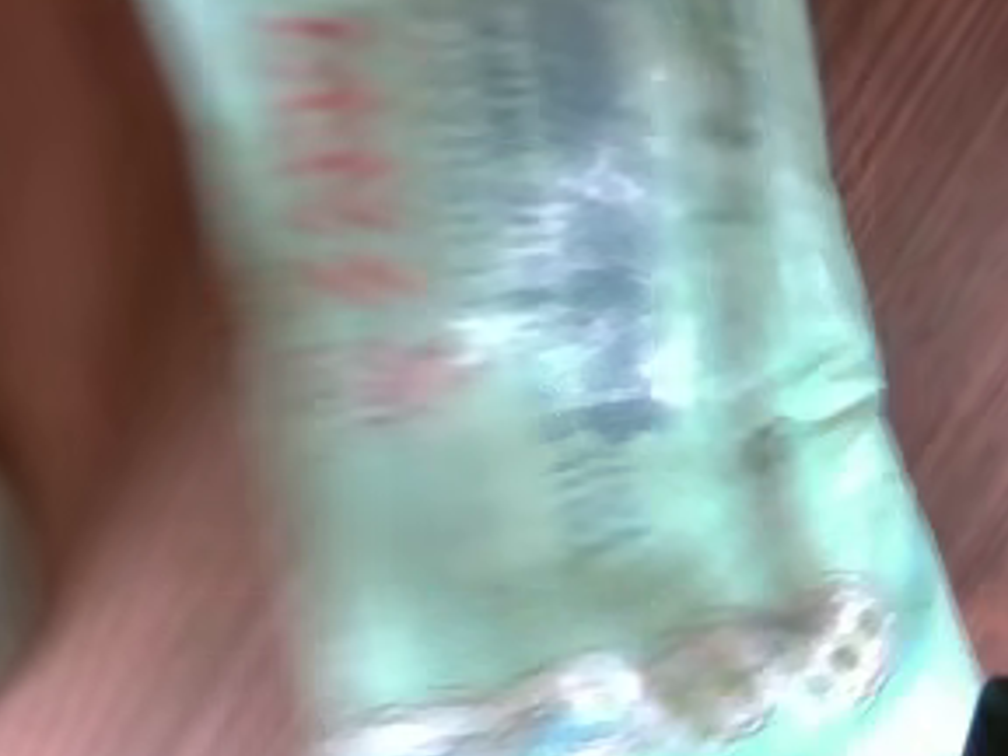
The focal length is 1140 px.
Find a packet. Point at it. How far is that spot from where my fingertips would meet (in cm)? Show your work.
Where the fingertips would meet: at (414, 731), depth ≈ 9.5 cm
Packet: at (642, 673), depth ≈ 15.1 cm
Ahead = object depth - fingertip depth = 15.1 - 9.5 = 5.6 cm
Right of the fingertips ≈ 3.0 cm
Down from the fingertips ≈ 1.3 cm
Total distance = √(ahead² + right² + down²) = √(5.6² + 3.0² + 1.3²) = 6.5 cm
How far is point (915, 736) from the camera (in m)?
0.15
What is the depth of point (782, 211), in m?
0.15
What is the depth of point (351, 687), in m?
0.15
